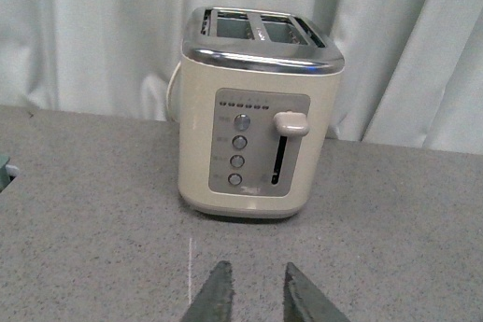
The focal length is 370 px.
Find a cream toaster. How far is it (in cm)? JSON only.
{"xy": [261, 71], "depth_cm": 32.2}
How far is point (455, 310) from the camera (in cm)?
34.8
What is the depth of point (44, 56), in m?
0.596
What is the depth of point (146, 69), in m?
0.602
